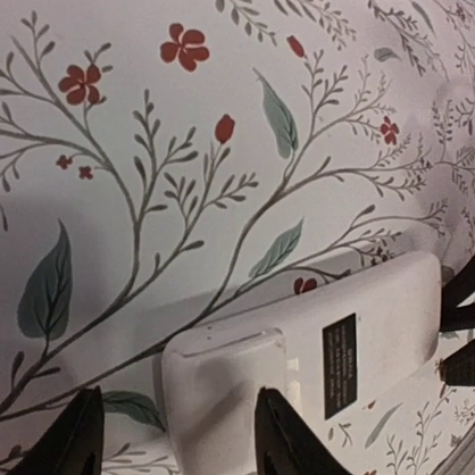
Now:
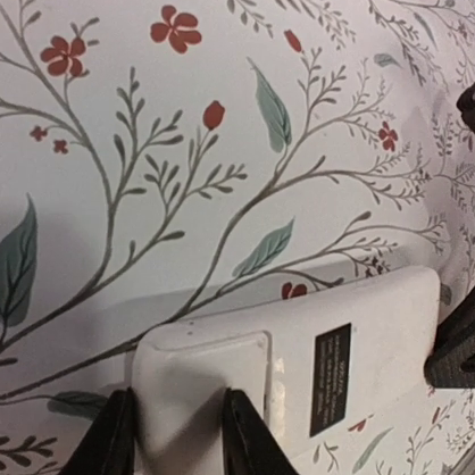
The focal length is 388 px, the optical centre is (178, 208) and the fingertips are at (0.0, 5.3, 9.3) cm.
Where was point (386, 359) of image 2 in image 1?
[392, 342]
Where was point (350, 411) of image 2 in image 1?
[361, 393]
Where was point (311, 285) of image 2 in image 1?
[321, 279]
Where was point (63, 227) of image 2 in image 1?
[93, 246]
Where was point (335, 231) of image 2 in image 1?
[342, 226]
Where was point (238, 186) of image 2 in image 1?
[250, 194]
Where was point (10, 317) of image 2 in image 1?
[52, 332]
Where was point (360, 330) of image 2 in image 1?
[365, 318]
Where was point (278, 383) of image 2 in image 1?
[292, 373]
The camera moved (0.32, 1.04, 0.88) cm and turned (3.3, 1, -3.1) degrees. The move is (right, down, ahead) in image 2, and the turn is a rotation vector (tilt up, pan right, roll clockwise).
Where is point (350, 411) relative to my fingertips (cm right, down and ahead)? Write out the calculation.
Same point in image 1: (361, 393)
Lens distortion: large, but it mostly cancels out here
With the camera's turn undone = (361, 393) rotated by (-3.3, -1, 3.1) degrees = (347, 429)
Disparity in y = 429 − 411 = 18 px
Pixels from centre = 429 − 208 = 221 px
Depth = (focal length × move down − pixels from centre × move ahead) / disparity = (388 × 1.04 − 221 × 0.88) / 18 = (403.52 − 194.48) / 18 = 209.04 / 18 = 11.6 cm
Right of the camera ≈ 6.1 cm
Down from the camera ≈ 7.2 cm
From the fingertips = (right, down, depth) − fingertips = (6.1, 7.2, 11.6) − (0.0, 5.3, 9.3) = (6.1, 1.9, 2.3) cm
Between the fingers? no
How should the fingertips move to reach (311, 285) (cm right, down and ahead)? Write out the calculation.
Same point in image 1: (321, 279)
Lens distortion: large, but it mostly cancels out here
With the camera's turn undone = (321, 279) rotated by (-3.3, -1, 3.1) degrees = (310, 309)
Disparity in y = 309 − 285 = 24 px
Pixels from centre = 309 − 208 = 101 px
Depth = (focal length × move down − pixels from centre × move ahead) / disparity = (388 × 1.04 − 101 × 0.88) / 24 = (403.52 − 88.88) / 24 = 314.64 / 24 = 13.1 cm
Right of the camera ≈ 4.8 cm
Down from the camera ≈ 2.7 cm
From the fingertips = (right, down, depth) − fingertips = (4.8, 2.7, 13.1) − (0.0, 5.3, 9.3) = (4.8, -2.6, 3.8) cm
Between the fingers? no
